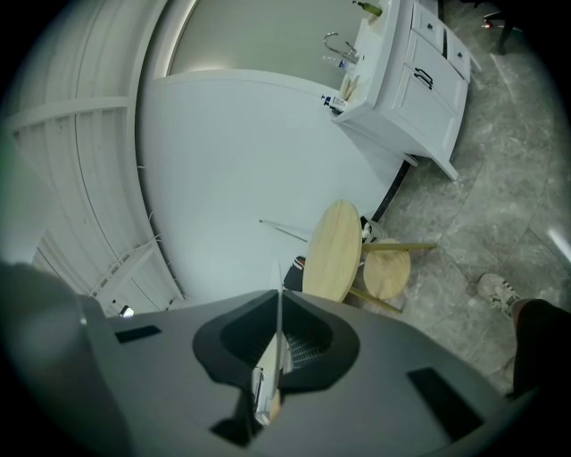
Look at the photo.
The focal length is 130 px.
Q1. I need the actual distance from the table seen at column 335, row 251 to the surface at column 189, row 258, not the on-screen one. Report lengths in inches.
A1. Estimated: 85.4 in.

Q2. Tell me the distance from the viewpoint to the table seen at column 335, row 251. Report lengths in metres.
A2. Around 0.552 m.

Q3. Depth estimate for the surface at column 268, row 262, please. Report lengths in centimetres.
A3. I'd say 166.9 cm.

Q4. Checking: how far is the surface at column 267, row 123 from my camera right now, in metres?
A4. Depth: 0.857 m.

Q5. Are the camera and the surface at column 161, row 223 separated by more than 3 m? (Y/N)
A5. N.

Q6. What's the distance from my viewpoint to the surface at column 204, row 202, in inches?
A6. I'd say 49.9 in.

